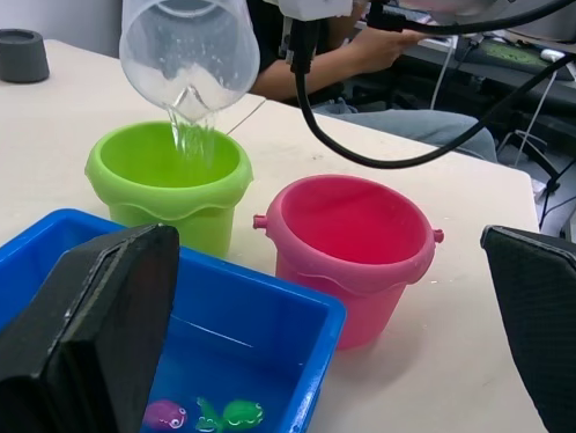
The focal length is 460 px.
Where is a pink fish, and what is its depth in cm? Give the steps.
Pixel: (164, 415)
Endpoints: (165, 400), (165, 430)
Size in pixels = 430 − 400 = 30 px
True size ≈ 1.6 cm
Depth = focal length × true size ÷ size in pixels = 460 × 1.6 ÷ 30 = 24.5 cm
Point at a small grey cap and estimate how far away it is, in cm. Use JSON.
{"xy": [19, 54], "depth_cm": 58.9}
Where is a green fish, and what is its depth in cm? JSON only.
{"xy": [238, 415], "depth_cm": 25.4}
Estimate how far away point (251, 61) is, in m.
0.29
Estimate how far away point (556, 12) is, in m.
0.25
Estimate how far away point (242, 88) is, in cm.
30.3
